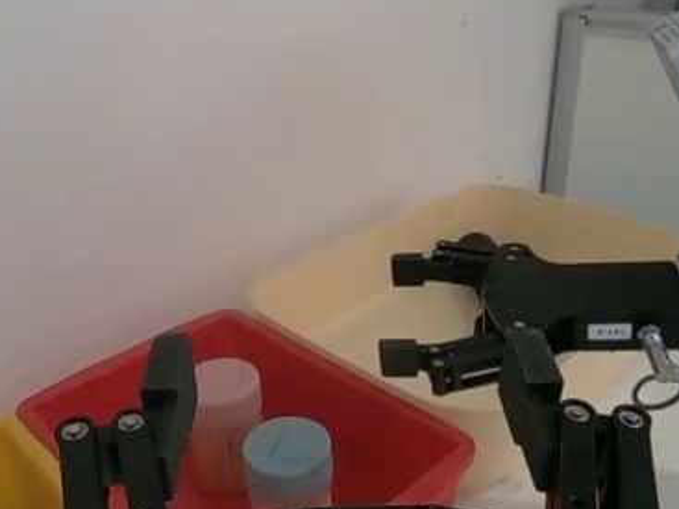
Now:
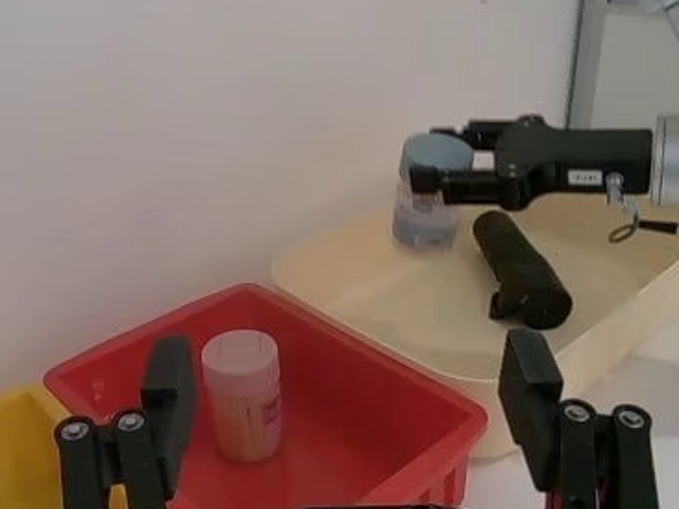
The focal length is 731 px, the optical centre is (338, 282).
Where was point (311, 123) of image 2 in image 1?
[292, 146]
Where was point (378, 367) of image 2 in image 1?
[362, 395]
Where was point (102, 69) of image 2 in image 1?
[78, 93]
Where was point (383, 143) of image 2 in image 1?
[363, 170]
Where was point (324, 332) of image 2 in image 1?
[307, 359]
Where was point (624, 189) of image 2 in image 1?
moved
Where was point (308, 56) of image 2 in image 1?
[288, 79]
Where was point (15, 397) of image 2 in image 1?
out of view
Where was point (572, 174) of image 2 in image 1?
moved
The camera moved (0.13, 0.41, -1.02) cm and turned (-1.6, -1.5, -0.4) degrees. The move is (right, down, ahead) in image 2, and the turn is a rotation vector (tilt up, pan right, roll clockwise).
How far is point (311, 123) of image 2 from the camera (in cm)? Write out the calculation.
Match in image 1: (292, 146)
Lens distortion: small
With the camera's turn undone = (292, 146) rotated by (1.6, 1.5, 0.4) degrees = (312, 125)
Disparity in y = 125 - 123 = 2 px, too small to triangulate
Depth by eye ~ 67.5 cm
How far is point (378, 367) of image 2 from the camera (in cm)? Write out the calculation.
Match in image 1: (362, 395)
Lens distortion: small
With the camera's turn undone = (362, 395) rotated by (1.6, 1.5, 0.4) degrees = (380, 375)
Disparity in y = 375 - 367 = 8 px, too small to triangulate
Depth by eye ~ 53.4 cm
